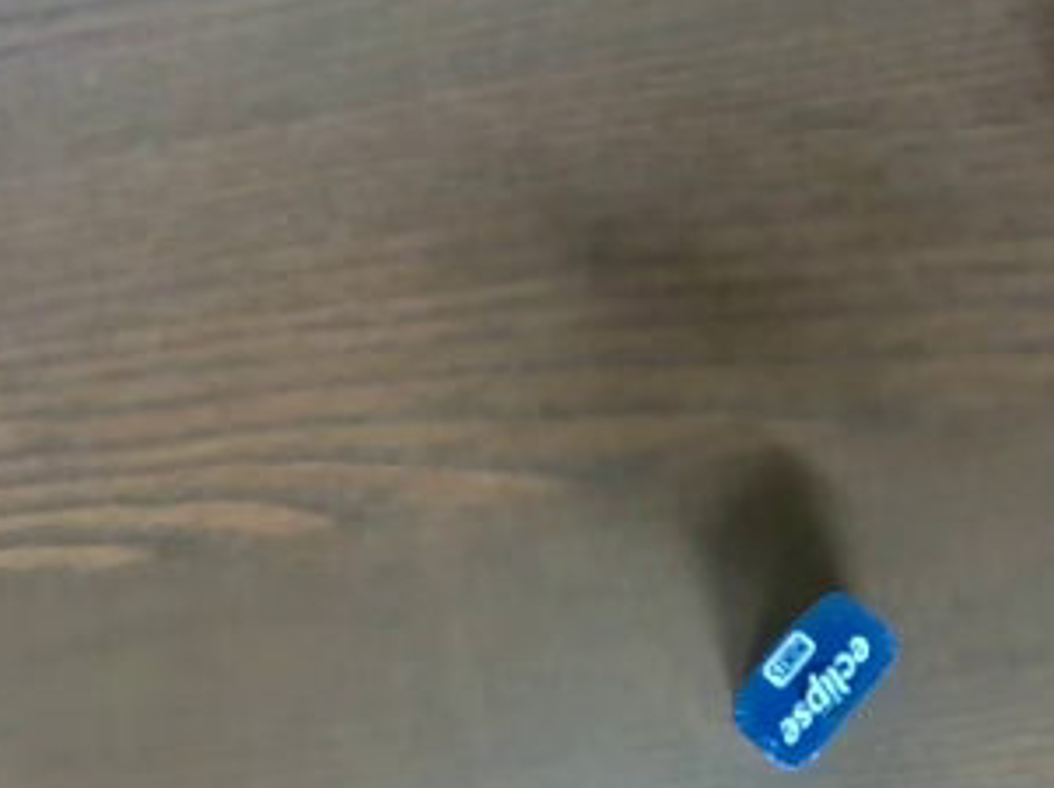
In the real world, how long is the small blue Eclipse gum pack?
3.8 centimetres
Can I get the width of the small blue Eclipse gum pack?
2.1 centimetres
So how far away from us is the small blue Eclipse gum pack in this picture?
25.2 centimetres
